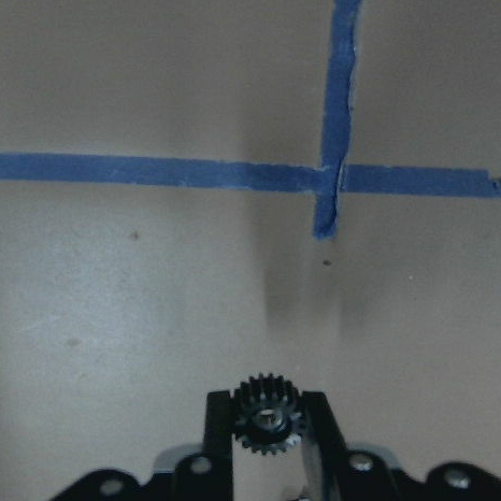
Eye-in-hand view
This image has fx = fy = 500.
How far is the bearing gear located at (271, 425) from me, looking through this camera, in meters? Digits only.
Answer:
0.146
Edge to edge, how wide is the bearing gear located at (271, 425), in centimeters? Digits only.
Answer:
1.9
